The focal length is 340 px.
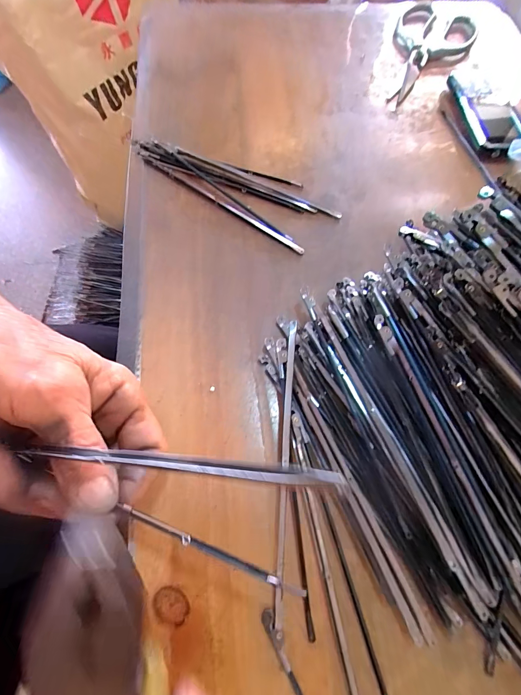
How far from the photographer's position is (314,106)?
1.198 feet

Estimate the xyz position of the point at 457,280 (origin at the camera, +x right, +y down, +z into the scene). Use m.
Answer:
(0.112, -0.038, 0.190)

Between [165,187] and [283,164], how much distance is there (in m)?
0.116

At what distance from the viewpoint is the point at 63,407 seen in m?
0.149

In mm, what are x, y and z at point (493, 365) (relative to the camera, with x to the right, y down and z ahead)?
(133, 10, 190)

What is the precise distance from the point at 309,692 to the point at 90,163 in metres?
0.894

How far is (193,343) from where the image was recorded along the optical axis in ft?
0.835

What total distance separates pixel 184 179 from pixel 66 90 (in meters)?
0.528

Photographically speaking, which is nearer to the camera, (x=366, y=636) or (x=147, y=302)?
(x=366, y=636)

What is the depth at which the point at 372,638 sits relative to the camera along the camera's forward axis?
18.3 centimetres

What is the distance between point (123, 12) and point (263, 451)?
837 mm

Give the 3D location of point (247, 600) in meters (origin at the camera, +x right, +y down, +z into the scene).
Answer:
(-0.007, 0.141, 0.187)

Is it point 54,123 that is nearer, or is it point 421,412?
point 421,412

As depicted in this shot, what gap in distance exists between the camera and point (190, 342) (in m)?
0.254

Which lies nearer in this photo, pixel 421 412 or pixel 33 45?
pixel 421 412

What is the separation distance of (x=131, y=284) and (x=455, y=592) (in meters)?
0.297

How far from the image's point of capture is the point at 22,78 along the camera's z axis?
23.57 inches

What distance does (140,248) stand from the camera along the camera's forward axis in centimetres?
28.3

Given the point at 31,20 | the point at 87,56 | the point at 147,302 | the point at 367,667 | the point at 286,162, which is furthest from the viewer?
the point at 87,56

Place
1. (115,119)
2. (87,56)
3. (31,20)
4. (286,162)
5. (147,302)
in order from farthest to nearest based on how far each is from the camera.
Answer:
(115,119)
(87,56)
(31,20)
(286,162)
(147,302)

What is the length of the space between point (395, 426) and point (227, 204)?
0.752 feet

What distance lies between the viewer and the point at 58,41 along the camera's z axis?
0.576 metres

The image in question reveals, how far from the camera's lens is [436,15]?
433 mm
